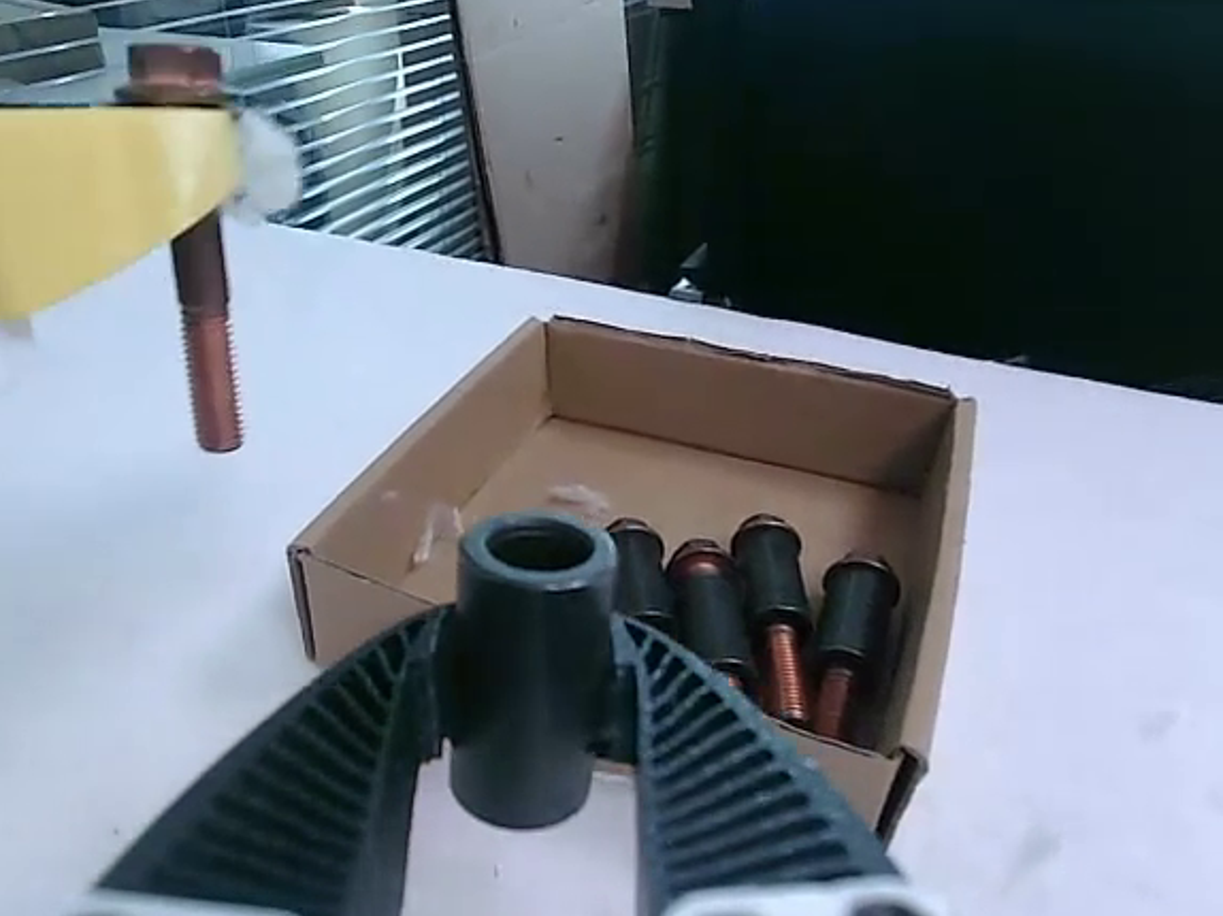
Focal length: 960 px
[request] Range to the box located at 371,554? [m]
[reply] 0.273 m
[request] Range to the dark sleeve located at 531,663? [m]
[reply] 0.118 m
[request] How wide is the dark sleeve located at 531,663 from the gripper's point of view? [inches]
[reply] 0.8 in
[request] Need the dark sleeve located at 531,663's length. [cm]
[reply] 4.2 cm
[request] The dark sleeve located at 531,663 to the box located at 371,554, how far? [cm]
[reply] 16.3 cm
